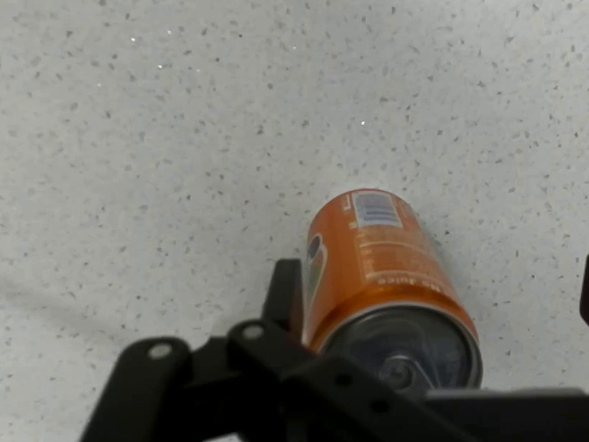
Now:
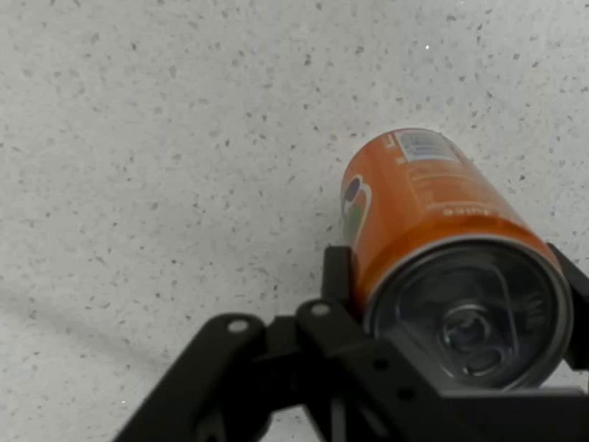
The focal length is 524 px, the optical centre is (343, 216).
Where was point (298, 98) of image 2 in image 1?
[251, 161]
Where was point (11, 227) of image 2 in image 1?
out of view
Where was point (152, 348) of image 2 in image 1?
hidden
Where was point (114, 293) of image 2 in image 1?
[84, 324]
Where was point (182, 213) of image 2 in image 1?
[147, 255]
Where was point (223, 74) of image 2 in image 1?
[186, 139]
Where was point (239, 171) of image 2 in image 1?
[199, 221]
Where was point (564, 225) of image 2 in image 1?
[484, 273]
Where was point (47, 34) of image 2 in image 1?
[31, 102]
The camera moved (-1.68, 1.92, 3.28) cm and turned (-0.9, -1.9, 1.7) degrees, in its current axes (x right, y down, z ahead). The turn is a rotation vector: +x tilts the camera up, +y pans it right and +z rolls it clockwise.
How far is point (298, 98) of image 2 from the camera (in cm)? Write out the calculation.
Same point in image 1: (251, 161)
Lens distortion: small
Corrected for the turn = (251, 161) rotated by (0.9, 1.9, -1.7) degrees = (267, 155)
Disparity in y = 155 − 98 = 57 px
Pixels from centre = 155 − 216 = -61 px
Depth = (focal length × move down − pixels from centre × move ahead) / disparity = (524 × 1.92 − (-61) × 3.28) / 57 = (1006.08 − (-200.08)) / 57 = 1206.16 / 57 = 21.2 cm
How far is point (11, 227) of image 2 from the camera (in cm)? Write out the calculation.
Same point in image 1: out of view, so can't triangulate
Depth by eye ≈ 22.4 cm
